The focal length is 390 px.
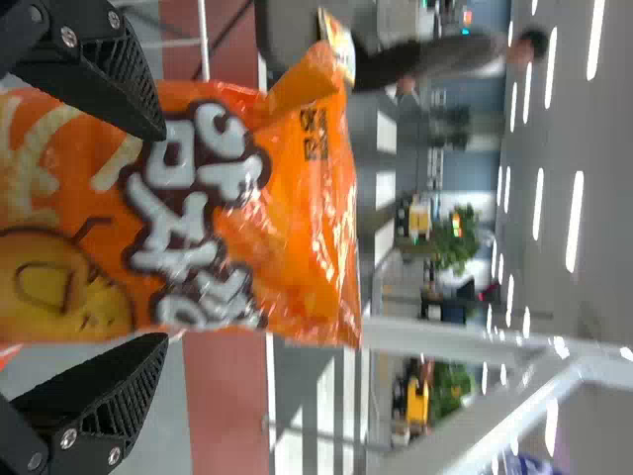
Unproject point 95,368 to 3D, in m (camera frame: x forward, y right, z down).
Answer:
(0.126, -0.074, 0.044)

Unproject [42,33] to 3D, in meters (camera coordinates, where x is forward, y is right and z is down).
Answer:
(0.097, -0.070, -0.051)

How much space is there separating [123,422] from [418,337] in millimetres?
163

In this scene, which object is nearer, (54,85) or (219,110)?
(54,85)

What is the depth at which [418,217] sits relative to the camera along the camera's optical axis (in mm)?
7814

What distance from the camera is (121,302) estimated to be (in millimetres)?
191

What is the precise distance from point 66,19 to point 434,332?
217mm

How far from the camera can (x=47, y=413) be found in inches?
3.98

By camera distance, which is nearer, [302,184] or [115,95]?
[115,95]

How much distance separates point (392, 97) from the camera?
6.588m

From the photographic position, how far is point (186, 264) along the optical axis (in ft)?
0.615

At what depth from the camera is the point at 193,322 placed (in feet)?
0.657

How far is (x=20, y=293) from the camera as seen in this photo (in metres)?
0.181

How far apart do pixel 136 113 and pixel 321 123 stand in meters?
0.087

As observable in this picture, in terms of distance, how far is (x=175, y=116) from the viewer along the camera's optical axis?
181mm

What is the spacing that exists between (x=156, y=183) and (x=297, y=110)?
7.6 cm
